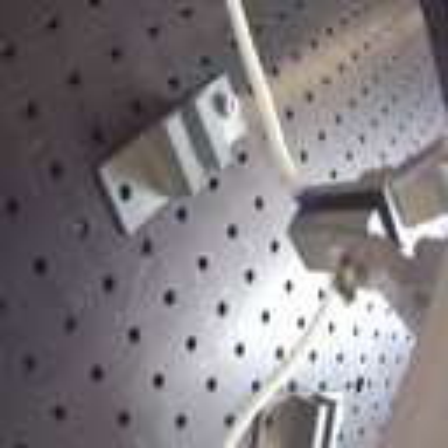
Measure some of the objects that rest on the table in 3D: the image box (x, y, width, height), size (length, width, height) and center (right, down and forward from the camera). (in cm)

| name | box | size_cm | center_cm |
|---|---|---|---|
| silver metal bracket | [98, 74, 147, 160] | [8.8, 3.2, 2.8] | [-1.7, -3.0, 18.4] |

